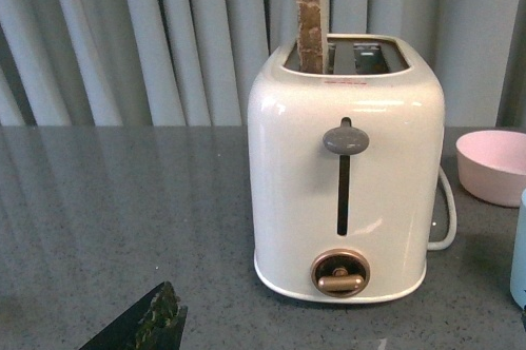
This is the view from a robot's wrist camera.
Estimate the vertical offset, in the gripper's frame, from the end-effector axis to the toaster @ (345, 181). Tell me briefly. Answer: It's 4.5 cm down in the gripper's frame.
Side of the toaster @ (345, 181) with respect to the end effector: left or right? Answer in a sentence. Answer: With the gripper as reference, the toaster @ (345, 181) sits to the right.
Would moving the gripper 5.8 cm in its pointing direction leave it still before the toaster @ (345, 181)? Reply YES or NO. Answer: YES
